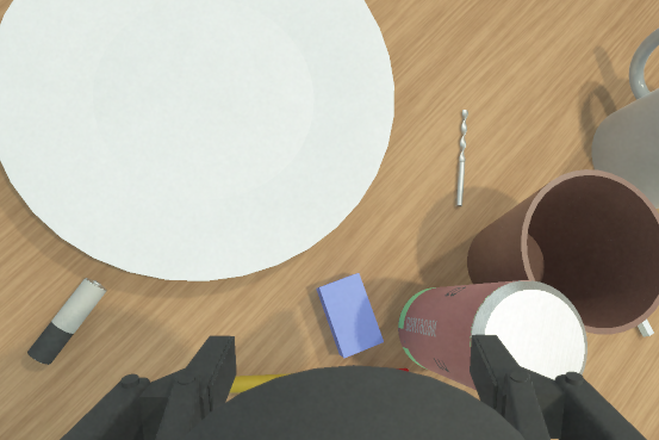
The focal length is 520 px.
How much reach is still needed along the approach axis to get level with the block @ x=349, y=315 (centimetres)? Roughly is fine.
Around 14 cm forward.

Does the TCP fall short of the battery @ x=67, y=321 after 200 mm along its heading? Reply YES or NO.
NO

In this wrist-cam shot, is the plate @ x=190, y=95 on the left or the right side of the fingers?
Going by the photo, left.

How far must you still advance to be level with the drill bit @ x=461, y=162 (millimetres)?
Approximately 208 mm.

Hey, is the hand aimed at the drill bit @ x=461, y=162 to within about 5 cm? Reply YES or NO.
NO

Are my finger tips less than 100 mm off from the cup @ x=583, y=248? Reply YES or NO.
NO

